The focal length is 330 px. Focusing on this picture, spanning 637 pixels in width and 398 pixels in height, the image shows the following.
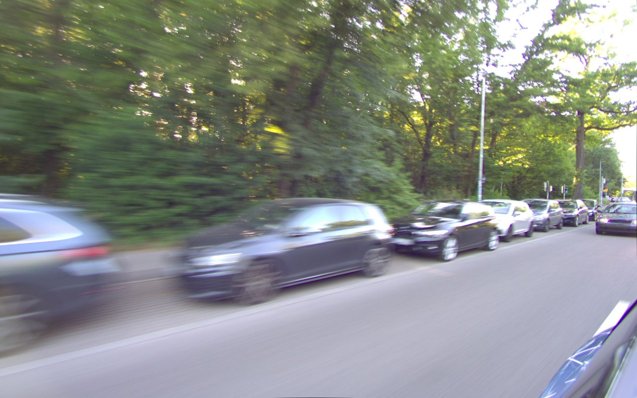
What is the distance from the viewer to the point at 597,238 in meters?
12.4

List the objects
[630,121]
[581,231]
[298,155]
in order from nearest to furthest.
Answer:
[298,155], [581,231], [630,121]

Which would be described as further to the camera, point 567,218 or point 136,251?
point 567,218

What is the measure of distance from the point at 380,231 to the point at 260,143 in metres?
4.77

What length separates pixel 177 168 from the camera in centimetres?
874

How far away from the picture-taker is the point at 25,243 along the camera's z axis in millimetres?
3183

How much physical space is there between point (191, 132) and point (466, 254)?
845cm

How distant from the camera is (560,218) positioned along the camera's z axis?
16.1 m

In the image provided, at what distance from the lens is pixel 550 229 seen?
15040 mm

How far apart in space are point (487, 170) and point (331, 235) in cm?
1933

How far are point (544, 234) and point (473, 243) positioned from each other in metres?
6.49

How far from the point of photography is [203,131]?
926 centimetres

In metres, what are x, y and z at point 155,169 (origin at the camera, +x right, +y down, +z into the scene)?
(-4.05, -0.63, 8.39)

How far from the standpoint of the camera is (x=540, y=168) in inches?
1695

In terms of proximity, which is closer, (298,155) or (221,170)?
(221,170)

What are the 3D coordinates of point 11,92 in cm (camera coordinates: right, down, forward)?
(-822, -269, 895)

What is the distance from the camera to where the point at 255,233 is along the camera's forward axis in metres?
4.91

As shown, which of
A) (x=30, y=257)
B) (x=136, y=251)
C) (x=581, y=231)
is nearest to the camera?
(x=30, y=257)

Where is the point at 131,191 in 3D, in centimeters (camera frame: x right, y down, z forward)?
(-440, -8, 792)

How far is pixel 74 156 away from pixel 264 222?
20.9 ft

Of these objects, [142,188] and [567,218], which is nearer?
[142,188]

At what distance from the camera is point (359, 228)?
6046 millimetres

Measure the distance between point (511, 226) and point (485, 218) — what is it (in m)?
3.11
